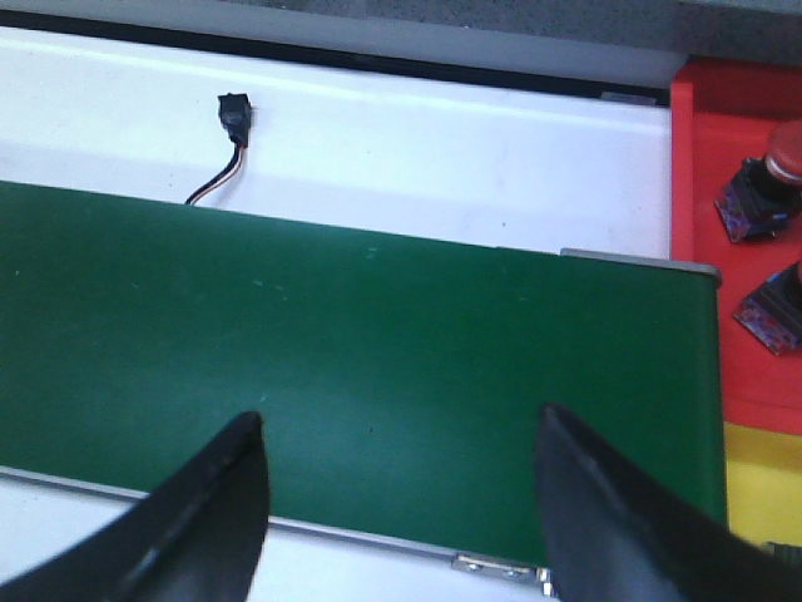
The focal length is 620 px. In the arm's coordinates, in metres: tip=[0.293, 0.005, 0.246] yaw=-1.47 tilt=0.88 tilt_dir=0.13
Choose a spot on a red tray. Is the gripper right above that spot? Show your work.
Red tray: pixel (728, 103)
Spot straight below the gripper: (431, 575)
Error right in the picture ≈ 0.214 m
Error up in the picture ≈ 0.283 m
Picture right, in the arm's axes = (cos(yaw), sin(yaw)) = (cos(-1.47), sin(-1.47)) = (0.101, -0.995)
Picture up, in the arm's axes = (-sin(yaw), cos(yaw)) = (0.995, 0.101)
Move = error right × picture right + error up × picture up = 0.214 × (0.101, -0.995) + 0.283 × (0.995, 0.101) = (0.303, -0.184) m
Target = tip + move = (0.293, 0.005) + (0.303, -0.184) = (0.596, -0.179) m
Distance to move = √(0.303² + (-0.184)²) = 0.354 m
Lined up (within 0.02 m)? 0.354 ≥ 0.02, so no
